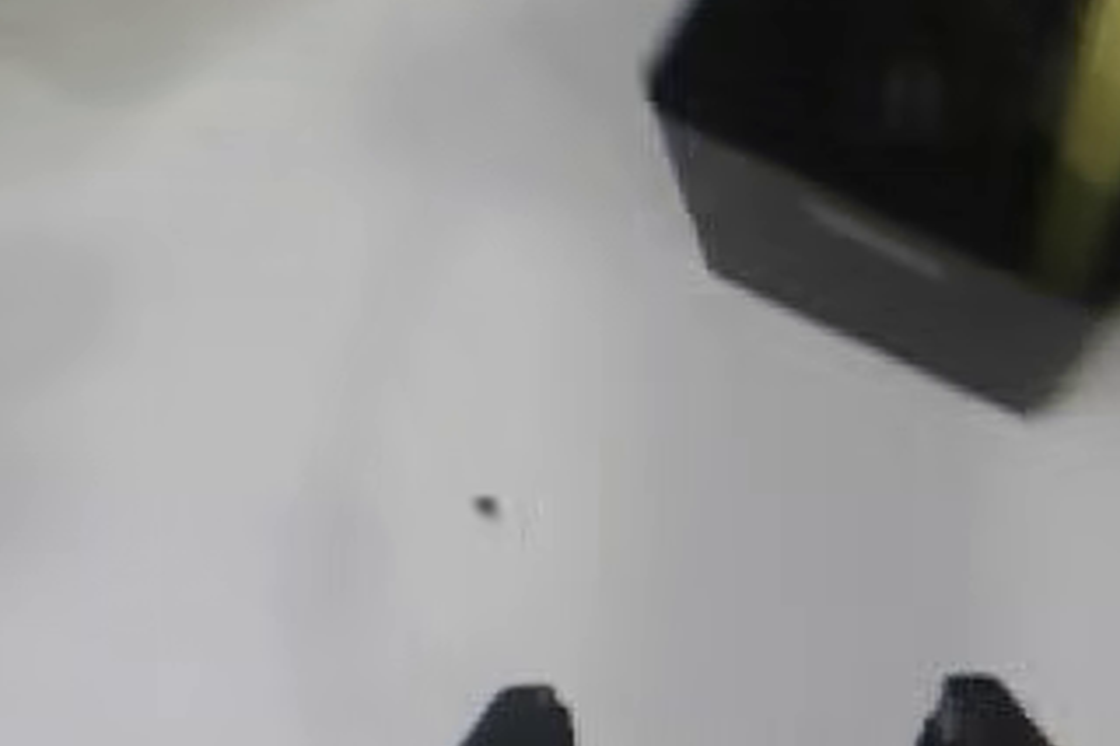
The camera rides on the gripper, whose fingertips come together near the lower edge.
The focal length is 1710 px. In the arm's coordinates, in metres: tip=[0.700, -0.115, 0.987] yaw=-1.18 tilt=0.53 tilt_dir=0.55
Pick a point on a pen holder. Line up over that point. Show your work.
Pen holder: pixel (796, 229)
Where the gripper would land: (819, 610)
Offset right in the picture: about -0.001 m
Offset up in the picture: about 0.061 m
Picture right, in the arm's axes = (cos(yaw), sin(yaw)) = (cos(-1.18), sin(-1.18)) = (0.381, -0.925)
Picture up, in the arm's axes = (-sin(yaw), cos(yaw)) = (0.925, 0.381)
Move = offset right * picture right + offset up * picture up = -0.001 * (0.381, -0.925) + 0.061 * (0.925, 0.381) = (0.056, 0.024) m
Goal = tip + move = (0.700, -0.115) + (0.056, 0.024) = (0.756, -0.091) m
Length of the move = sqrt(0.056^2 + 0.024^2) = 0.061 m
Lined up to begin with (within 0.02 m)? 0.061 >= 0.02, so no
